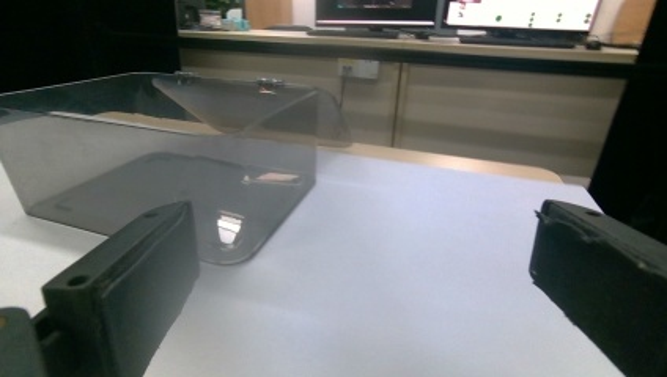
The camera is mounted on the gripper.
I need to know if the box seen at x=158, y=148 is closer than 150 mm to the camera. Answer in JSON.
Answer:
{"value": false}
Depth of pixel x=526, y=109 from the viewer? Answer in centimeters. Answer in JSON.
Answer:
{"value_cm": 133.8}
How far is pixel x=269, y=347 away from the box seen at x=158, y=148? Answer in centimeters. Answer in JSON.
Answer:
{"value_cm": 14.1}
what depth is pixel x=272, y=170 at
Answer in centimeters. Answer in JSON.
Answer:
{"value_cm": 26.0}
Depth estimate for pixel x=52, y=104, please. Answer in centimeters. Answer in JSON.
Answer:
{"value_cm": 30.8}
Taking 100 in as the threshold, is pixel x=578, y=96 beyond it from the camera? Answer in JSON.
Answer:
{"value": false}
